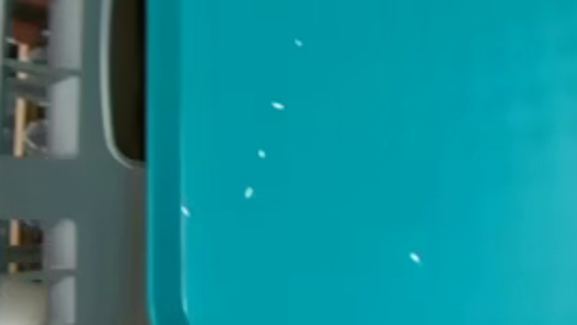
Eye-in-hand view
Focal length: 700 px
more remote of the spot at x=431, y=78 and the spot at x=265, y=18 = the spot at x=265, y=18
more remote of the spot at x=509, y=37 and the spot at x=313, y=97 = the spot at x=313, y=97
more remote of the spot at x=537, y=67 and the spot at x=240, y=153 = the spot at x=240, y=153
viewer distance to the spot at x=214, y=304 = 40.5 cm
line length the spot at x=265, y=18 to the spot at x=214, y=304 = 16.4 cm
distance the spot at x=537, y=67 to the spot at x=431, y=78 = 5.1 cm
3D dist the spot at x=240, y=153 to the spot at x=509, y=37 = 16.7 cm
